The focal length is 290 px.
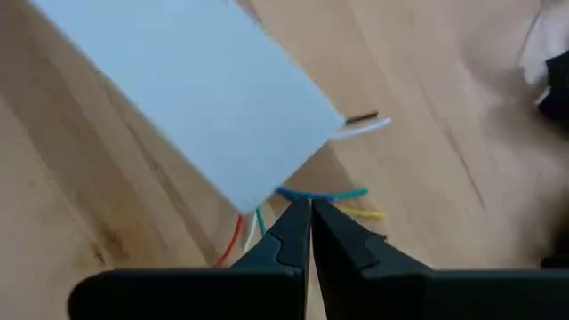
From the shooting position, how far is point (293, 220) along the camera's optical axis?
82mm

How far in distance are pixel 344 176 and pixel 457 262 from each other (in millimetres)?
86

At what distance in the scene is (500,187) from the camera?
0.167 meters

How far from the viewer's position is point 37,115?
0.145 metres

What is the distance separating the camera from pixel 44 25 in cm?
14.2

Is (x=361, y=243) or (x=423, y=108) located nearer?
(x=361, y=243)

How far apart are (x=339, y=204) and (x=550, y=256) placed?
133 mm

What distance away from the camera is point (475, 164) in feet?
0.542

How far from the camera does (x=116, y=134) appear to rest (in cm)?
14.8

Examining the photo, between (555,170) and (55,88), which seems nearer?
(55,88)

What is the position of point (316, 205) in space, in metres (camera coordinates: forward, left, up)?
(0.094, -0.010, -0.015)

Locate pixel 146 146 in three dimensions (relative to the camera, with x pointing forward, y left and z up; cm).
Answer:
(15.0, 7.2, 0.7)

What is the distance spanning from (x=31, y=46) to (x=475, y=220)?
256 millimetres

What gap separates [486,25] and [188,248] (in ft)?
0.681

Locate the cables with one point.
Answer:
(350, 194)

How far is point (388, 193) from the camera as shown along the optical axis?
162 millimetres

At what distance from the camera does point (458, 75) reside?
0.162 metres
